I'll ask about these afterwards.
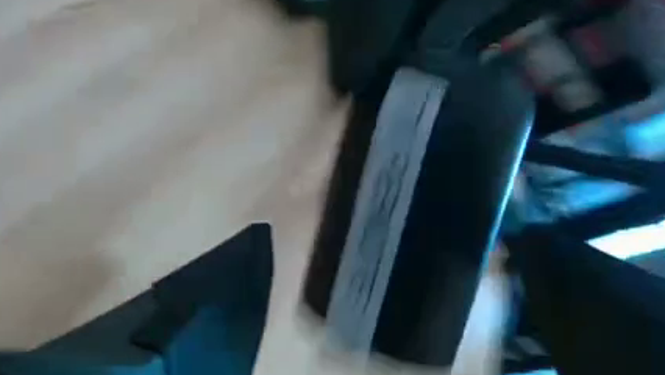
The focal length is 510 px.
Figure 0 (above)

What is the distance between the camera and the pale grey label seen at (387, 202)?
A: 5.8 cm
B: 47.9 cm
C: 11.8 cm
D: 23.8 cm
C

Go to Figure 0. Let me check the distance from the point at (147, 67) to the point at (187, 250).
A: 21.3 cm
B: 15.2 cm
B

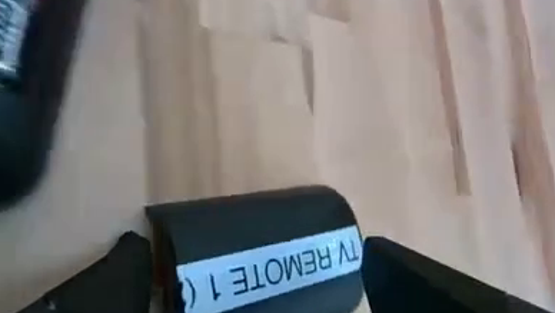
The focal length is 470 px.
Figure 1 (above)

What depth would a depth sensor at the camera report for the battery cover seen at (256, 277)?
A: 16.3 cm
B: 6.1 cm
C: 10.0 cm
C

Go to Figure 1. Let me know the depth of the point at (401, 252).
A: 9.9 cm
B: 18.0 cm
A

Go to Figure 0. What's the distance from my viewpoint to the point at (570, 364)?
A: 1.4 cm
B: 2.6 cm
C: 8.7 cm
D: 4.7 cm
C

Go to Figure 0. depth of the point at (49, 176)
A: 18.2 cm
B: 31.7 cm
B

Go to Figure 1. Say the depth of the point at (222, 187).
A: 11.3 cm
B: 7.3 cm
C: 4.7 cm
A

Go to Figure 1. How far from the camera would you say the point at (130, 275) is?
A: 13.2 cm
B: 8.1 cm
B

